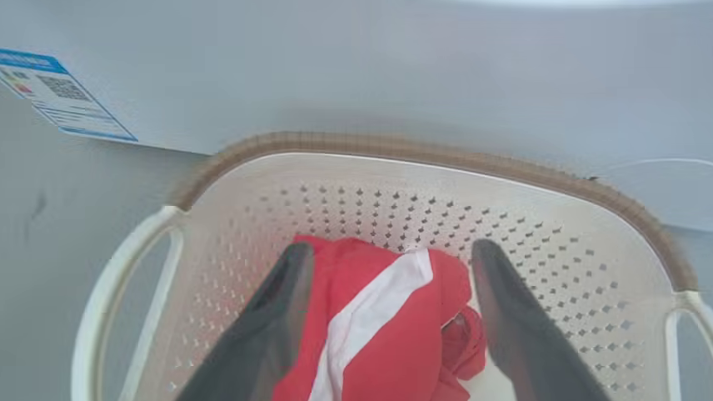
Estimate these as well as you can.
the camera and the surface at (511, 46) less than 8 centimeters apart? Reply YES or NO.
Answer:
NO.
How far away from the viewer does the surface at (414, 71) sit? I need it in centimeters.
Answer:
~22.2 centimeters.
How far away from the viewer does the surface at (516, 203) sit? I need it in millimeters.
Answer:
~253 millimeters.
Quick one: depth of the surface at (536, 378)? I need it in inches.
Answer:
~2.5 inches.
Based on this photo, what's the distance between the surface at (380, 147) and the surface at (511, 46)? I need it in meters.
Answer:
~0.088 meters.
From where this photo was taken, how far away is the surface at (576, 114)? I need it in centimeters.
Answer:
~22.6 centimeters.
